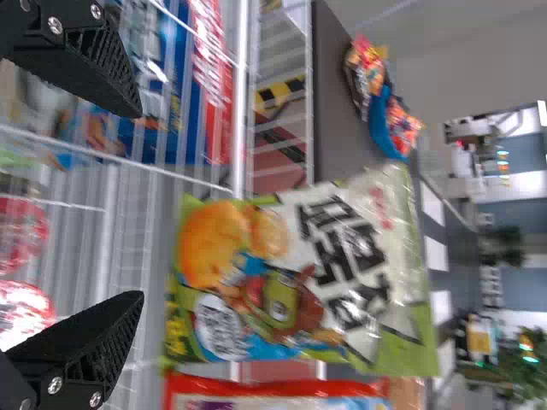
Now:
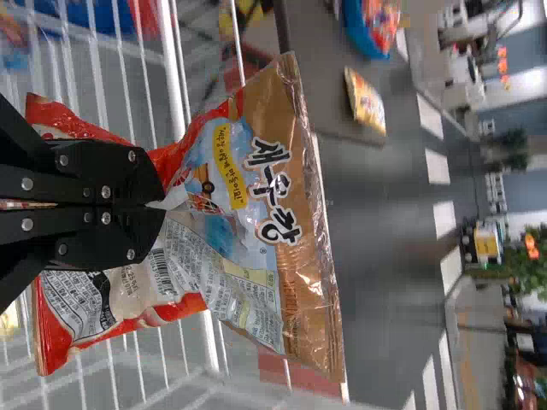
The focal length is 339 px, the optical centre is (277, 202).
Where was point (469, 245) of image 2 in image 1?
[463, 339]
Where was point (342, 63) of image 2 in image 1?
[363, 159]
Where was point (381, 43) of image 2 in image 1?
[400, 147]
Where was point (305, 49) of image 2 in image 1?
[333, 148]
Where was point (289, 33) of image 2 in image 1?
[321, 133]
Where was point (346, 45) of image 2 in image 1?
[368, 144]
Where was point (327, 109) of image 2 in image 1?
hidden
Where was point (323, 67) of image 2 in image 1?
[346, 164]
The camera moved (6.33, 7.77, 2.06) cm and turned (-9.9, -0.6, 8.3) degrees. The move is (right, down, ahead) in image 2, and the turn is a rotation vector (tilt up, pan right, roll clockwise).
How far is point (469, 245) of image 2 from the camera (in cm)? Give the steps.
Same point in image 1: (463, 339)
Lens distortion: small
With the camera's turn undone = (463, 339) rotated by (9.9, 0.6, -8.3) degrees = (472, 249)
Disparity in y = 249 - 245 = 4 px, too small to triangulate
Estimated depth ≈ 597.6 cm
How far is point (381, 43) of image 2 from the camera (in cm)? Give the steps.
Same point in image 1: (400, 147)
Lens distortion: small
With the camera's turn undone = (400, 147) rotated by (9.9, 0.6, -8.3) degrees = (396, 66)
Disparity in y = 66 - 43 = 23 px
Pixels from centre = 66 - 202 = -136 px
Depth = (focal length × move down - pixels from centre × move ahead) / disparity = (339 × 7.77 - (-136) × 2.06) / 23 = (2634.03 - (-280.16)) / 23 = 2914.19 / 23 = 126.7 cm
